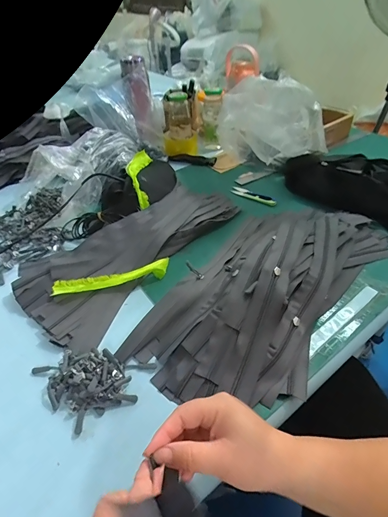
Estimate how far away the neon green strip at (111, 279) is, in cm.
51.8
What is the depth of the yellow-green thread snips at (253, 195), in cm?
72.5
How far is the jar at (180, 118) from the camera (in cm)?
90.0
